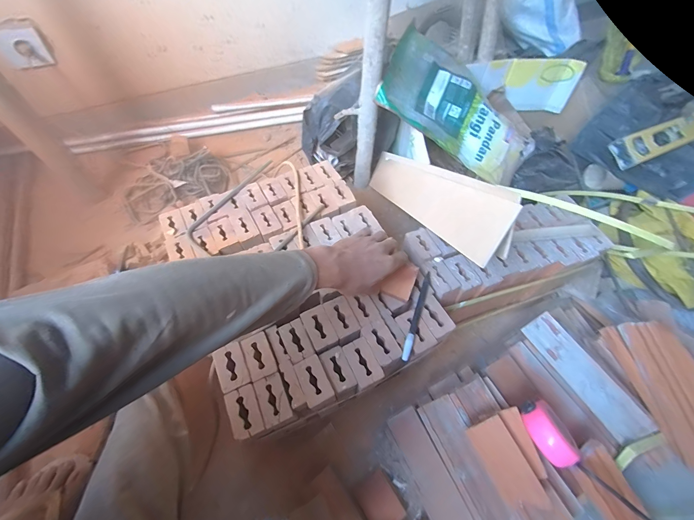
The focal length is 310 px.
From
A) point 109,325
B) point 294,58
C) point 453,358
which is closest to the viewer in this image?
point 109,325

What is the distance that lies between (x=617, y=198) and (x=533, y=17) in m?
0.623

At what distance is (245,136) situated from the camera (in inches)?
42.07

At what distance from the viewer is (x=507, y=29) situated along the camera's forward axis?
972 mm

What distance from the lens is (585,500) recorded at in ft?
1.658

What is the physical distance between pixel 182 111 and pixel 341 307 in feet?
3.430

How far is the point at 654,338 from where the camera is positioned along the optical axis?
22.32 inches

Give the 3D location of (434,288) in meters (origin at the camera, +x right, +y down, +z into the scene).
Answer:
(0.141, 0.046, 0.500)

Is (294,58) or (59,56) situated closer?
(59,56)

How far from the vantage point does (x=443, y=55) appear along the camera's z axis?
805mm

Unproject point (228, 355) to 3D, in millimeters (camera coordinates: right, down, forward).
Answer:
(-167, 134, 436)

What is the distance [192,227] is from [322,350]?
321mm

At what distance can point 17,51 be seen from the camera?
0.789 m

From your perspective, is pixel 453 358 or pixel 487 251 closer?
pixel 487 251

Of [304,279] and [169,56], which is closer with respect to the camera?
[304,279]

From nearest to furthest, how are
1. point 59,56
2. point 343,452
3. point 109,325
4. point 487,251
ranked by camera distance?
1. point 109,325
2. point 487,251
3. point 343,452
4. point 59,56

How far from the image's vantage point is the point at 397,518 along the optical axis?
511 mm

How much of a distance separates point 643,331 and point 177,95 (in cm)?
141.1

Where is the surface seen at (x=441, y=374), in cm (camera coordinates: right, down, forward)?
(18.9, 22.9, 61.7)

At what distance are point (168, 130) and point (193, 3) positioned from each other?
36.7cm

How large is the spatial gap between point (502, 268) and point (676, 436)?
0.389 meters

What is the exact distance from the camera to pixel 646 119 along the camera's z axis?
2.260ft

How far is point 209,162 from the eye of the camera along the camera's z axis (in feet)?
2.989
